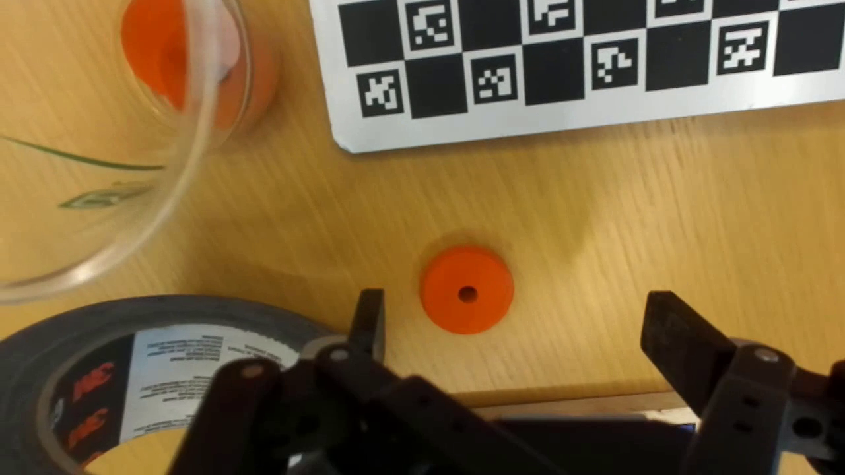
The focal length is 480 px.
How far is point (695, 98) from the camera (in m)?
0.16
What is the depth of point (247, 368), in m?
0.11
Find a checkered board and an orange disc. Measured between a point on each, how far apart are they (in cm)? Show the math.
Checkered board: at (450, 70), depth ≈ 16.8 cm
Orange disc: at (467, 281), depth ≈ 19.2 cm
Offset across the image ≈ 7.6 cm
Depth offset = 19.2 - 16.8 = 2.4 cm
Distance = √(offset across the image² + depth offset²) = √(7.6² + 2.4²) = 8.0 cm
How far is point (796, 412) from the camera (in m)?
0.11
